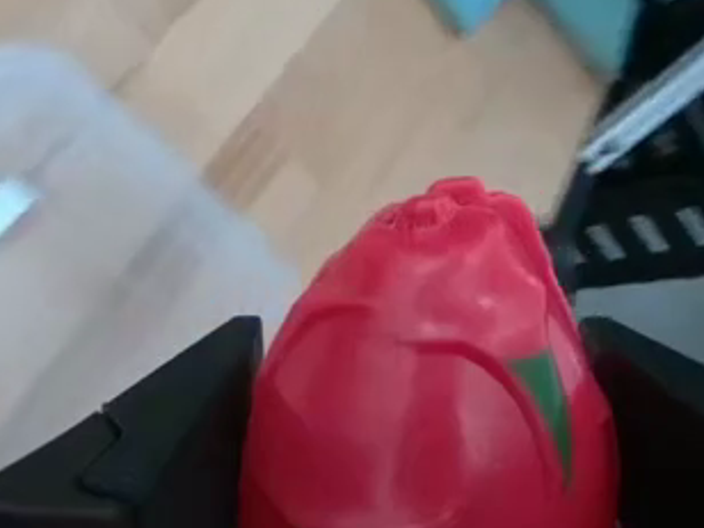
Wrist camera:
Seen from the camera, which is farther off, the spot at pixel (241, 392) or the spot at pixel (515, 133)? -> the spot at pixel (515, 133)
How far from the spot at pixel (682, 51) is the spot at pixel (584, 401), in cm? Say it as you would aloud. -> forty-seven centimetres
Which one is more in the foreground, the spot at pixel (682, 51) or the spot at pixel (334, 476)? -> the spot at pixel (334, 476)
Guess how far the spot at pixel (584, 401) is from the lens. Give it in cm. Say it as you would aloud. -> nine centimetres
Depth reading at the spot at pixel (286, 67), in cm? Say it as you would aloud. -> thirty-three centimetres
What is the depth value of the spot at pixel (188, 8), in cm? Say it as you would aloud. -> thirty-one centimetres
